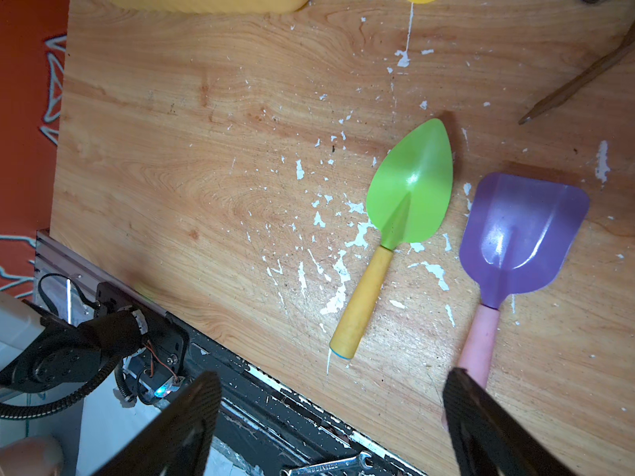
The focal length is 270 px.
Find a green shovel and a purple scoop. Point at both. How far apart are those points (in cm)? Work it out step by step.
Green shovel: at (411, 185), depth ≈ 24.7 cm
Purple scoop: at (528, 214), depth ≈ 20.8 cm
Gap in the image plane ≈ 8.4 cm
Depth gap = 24.7 − 20.8 = 3.9 cm
Distance = √(gap in the image plane² + depth gap²) = √(8.4² + 3.9²) = 9.3 cm
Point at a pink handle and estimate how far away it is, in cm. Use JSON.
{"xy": [474, 361], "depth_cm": 21.9}
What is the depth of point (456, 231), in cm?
24.1
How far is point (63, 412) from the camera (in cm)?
51.3
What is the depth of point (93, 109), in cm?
42.8
